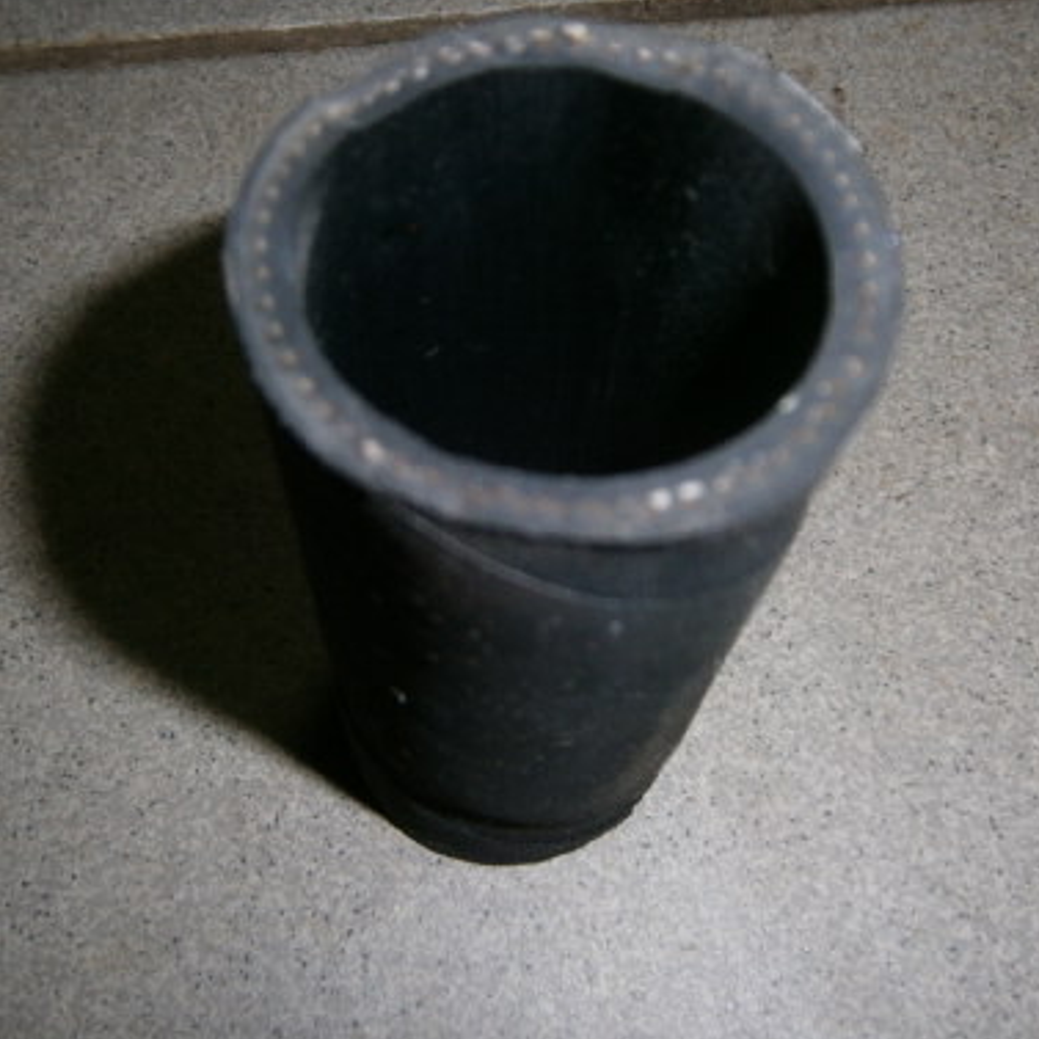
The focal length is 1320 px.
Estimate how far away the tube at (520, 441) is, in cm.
12.5
